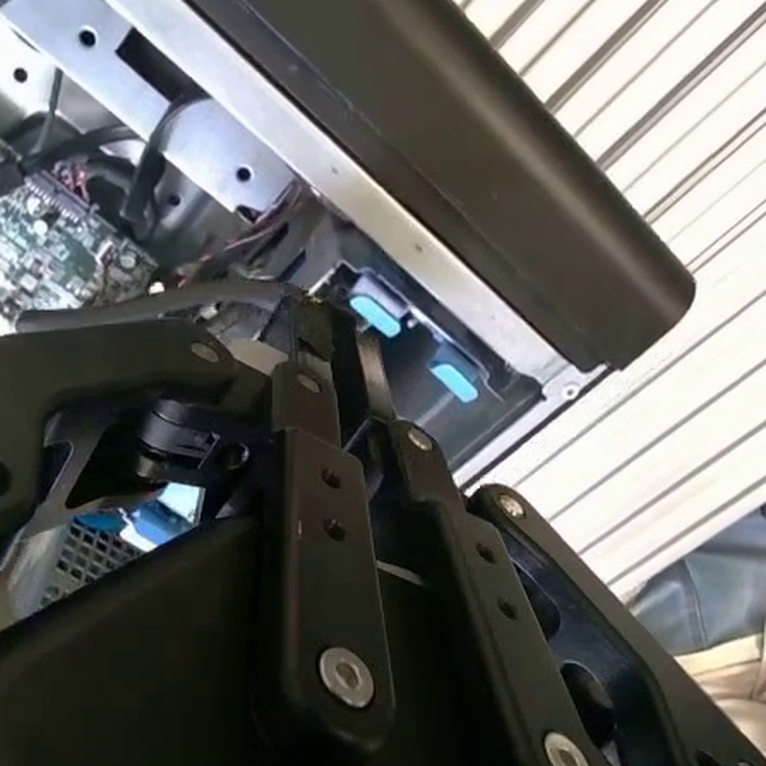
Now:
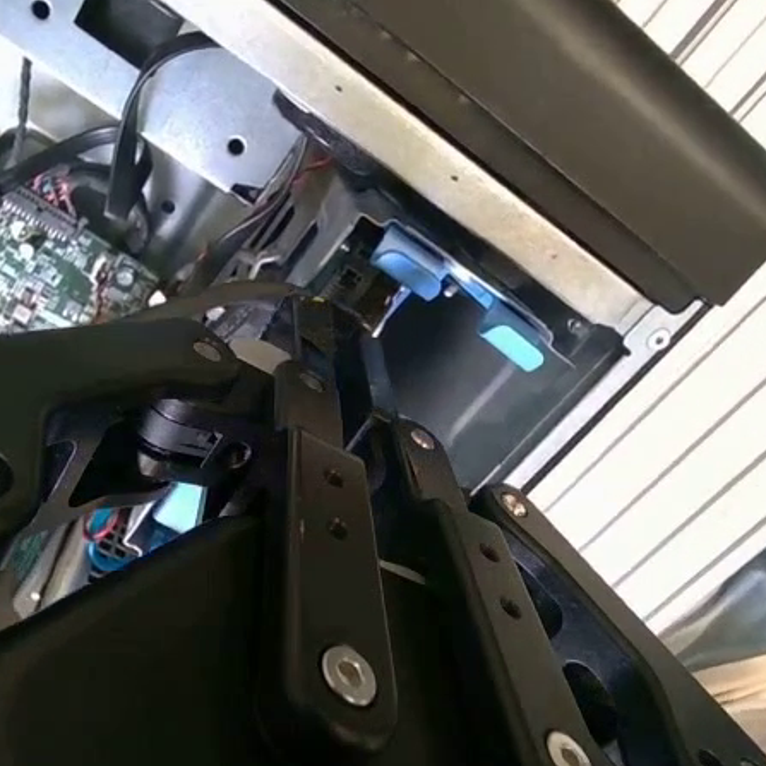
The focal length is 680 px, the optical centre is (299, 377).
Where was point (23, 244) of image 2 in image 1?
[37, 220]
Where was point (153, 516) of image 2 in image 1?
hidden
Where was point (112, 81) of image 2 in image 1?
[143, 107]
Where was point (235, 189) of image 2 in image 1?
[239, 209]
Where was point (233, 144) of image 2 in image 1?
[242, 172]
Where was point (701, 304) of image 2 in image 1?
[605, 367]
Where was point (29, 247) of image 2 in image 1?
[44, 224]
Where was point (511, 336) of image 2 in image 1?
[452, 373]
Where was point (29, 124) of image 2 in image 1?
[57, 113]
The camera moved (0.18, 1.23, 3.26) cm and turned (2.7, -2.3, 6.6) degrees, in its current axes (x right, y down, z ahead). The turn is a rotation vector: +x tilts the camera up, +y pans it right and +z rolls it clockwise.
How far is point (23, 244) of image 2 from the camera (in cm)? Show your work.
In image 1: (37, 220)
Lens distortion: small
Corrected for the turn = (37, 220) rotated by (-2.7, 2.3, -6.6) degrees = (56, 284)
Shift in y = 284 − 244 = 40 px
Pixels from centre = 284 − 377 = -93 px
Depth = (focal length × move down − pixels from centre × move ahead) ÷ shift = (680 × 1.23 − (-93) × 3.26) ÷ 40 = (836.4 − (-303.18)) ÷ 40 = 1139.58 ÷ 40 = 28.5 cm
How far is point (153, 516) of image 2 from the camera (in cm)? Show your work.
In image 1: hidden, so can't triangulate
Estimated depth ≈ 18.0 cm
